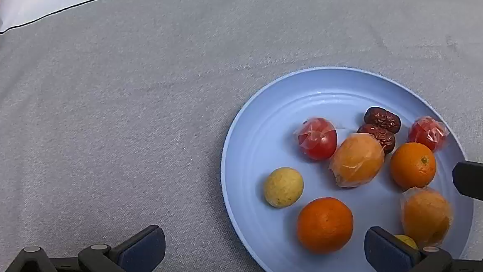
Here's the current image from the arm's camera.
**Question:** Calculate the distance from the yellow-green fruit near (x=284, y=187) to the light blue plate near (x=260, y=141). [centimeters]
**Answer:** Estimated: 4.8 centimeters.

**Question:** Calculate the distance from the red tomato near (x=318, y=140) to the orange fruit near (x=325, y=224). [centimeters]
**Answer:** Estimated: 6.6 centimeters.

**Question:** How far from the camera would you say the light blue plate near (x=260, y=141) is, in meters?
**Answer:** Its depth is about 0.236 meters.

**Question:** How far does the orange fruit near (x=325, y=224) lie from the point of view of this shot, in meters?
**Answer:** 0.184 meters, roughly.

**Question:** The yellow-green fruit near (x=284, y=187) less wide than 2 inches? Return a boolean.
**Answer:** true

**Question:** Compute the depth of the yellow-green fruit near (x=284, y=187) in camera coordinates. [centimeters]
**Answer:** I'd say 20.4 centimeters.

